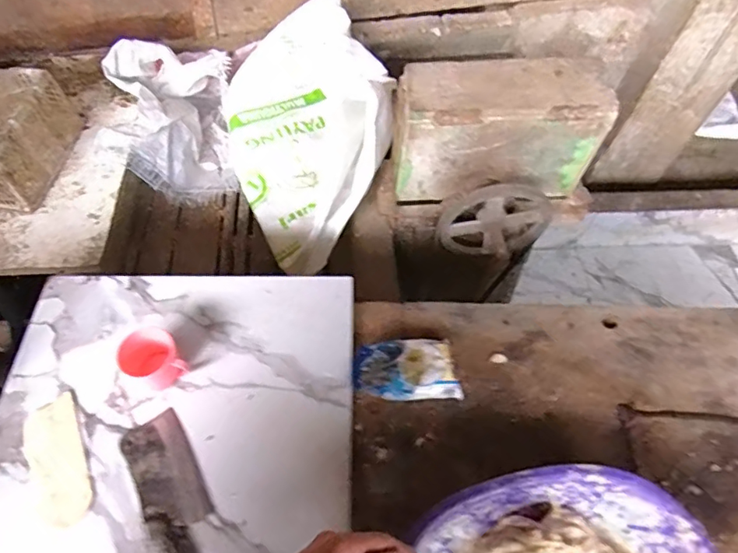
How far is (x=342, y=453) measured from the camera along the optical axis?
2.158 ft

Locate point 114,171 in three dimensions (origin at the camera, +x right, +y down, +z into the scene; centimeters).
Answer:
(-63.6, -26.2, 121.7)

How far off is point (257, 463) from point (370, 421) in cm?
15.4

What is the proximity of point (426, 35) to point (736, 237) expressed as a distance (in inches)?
47.77

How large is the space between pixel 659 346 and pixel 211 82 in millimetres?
1285

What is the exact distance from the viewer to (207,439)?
65.4 centimetres

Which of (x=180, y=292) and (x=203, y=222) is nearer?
(x=180, y=292)

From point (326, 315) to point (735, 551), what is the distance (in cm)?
53.3

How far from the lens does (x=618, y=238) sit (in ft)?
6.169

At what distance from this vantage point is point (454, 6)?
1.662 m

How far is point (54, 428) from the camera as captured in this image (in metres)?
0.640

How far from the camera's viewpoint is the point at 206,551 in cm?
57.0

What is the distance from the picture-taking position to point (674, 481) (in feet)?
2.213

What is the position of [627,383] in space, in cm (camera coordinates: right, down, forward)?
(33.0, 14.1, 74.7)

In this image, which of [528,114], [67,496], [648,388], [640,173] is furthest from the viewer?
[640,173]

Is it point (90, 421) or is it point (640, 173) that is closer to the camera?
point (90, 421)

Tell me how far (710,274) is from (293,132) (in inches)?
57.83

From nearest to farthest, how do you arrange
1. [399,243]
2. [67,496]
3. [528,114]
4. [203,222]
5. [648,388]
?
[67,496] < [648,388] < [528,114] < [399,243] < [203,222]

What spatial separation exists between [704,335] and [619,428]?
193mm

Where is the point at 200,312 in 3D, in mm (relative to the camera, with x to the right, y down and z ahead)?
(-255, 54, 750)

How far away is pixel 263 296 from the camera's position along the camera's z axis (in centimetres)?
76.9

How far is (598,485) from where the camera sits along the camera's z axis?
61.1 centimetres
